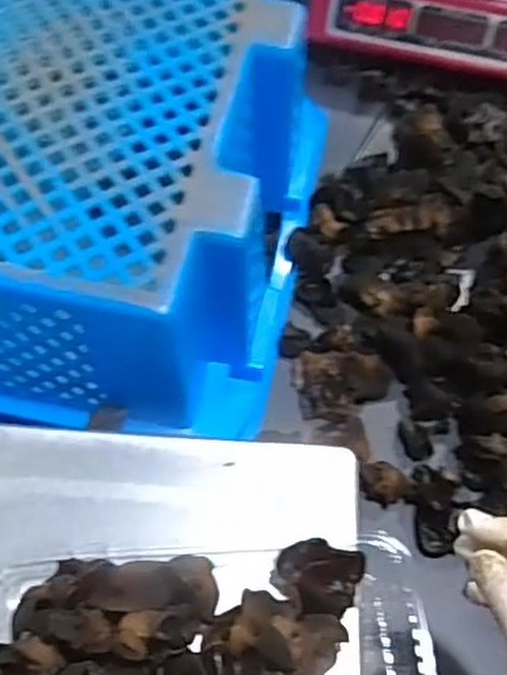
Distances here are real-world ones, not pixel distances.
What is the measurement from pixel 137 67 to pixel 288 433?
0.284 meters

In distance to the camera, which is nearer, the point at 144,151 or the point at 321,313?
the point at 144,151

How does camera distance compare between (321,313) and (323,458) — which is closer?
(323,458)

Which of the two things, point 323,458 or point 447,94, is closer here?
point 323,458

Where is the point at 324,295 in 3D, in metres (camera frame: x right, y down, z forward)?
(0.060, -0.032, 0.665)

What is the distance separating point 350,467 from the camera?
46.1 centimetres

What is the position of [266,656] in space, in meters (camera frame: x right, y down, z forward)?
(0.006, 0.155, 0.343)

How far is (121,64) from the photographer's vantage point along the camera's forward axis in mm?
563

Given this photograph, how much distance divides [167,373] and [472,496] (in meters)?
0.254

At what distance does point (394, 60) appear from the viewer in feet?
2.684

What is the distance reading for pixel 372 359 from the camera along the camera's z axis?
624 mm

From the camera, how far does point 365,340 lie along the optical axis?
24.76 inches

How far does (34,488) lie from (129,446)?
0.207 ft

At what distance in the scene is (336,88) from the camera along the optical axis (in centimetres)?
83.1

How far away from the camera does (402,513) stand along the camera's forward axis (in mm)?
559

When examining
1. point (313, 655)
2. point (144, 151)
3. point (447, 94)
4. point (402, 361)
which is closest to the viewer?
point (313, 655)

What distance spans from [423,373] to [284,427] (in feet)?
0.402

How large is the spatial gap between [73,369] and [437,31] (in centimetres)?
51.8

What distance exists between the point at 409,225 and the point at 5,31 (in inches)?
13.95

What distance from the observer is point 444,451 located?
0.586 metres

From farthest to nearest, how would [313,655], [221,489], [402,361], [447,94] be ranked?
[447,94]
[402,361]
[221,489]
[313,655]

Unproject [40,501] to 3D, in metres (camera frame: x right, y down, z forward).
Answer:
(-0.127, 0.099, 0.432)

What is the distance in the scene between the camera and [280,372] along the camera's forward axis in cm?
62.0
